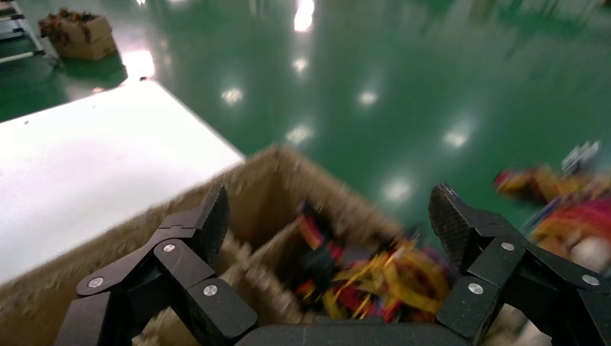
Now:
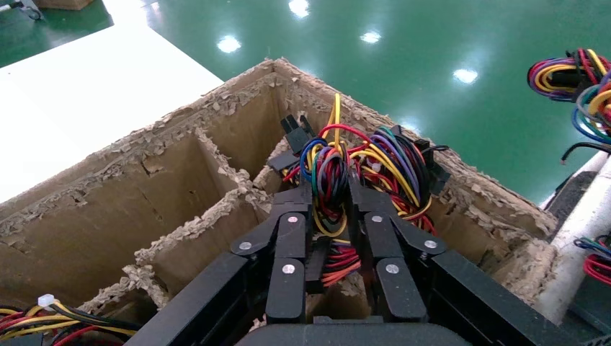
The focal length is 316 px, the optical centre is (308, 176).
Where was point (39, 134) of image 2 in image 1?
[46, 183]
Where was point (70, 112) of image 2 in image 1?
[80, 164]
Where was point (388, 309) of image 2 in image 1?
on the gripper
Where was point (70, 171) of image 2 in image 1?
[90, 245]
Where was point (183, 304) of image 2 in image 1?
on the gripper
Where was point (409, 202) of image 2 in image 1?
hidden
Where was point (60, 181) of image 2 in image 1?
[80, 254]
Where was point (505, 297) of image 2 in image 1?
on the gripper
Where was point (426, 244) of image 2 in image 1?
on the gripper
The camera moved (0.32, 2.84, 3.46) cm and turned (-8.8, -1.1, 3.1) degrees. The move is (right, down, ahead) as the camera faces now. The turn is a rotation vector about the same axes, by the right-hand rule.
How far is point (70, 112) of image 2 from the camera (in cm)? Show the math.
Match in image 1: (80, 164)
Lens distortion: small
With the camera's turn undone = (80, 164) rotated by (8.8, 1.1, -3.1) degrees = (84, 128)
Disparity in y = 128 − 112 = 16 px
Pixels from centre = 128 − 176 = -48 px
Depth = (focal length × move down − pixels from centre × move ahead) / disparity = (316 × 2.84 − (-48) × 3.46) / 16 = (897.44 − (-166.08)) / 16 = 1063.52 / 16 = 66.5 cm
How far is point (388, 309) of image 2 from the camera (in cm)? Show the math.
Match in image 1: it moves with the camera, so can't triangulate
Estimated depth ≈ 7.4 cm
